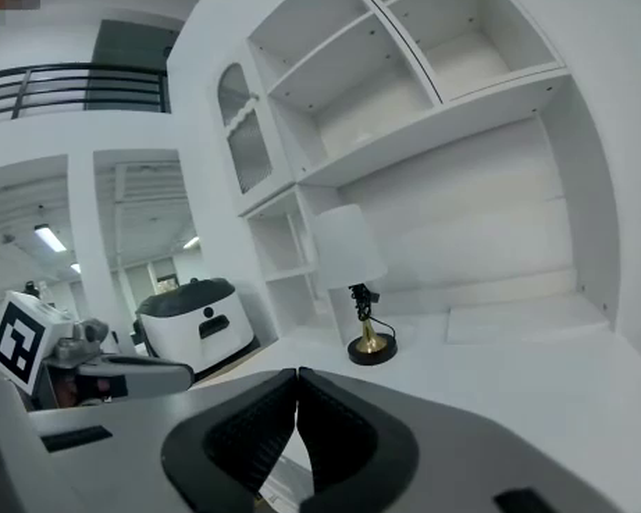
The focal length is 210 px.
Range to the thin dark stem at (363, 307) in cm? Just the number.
51.7
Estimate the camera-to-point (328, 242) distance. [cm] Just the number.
48.0
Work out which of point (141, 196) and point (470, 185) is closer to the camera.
point (470, 185)
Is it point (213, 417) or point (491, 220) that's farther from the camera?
point (491, 220)
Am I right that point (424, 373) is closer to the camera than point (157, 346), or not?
yes
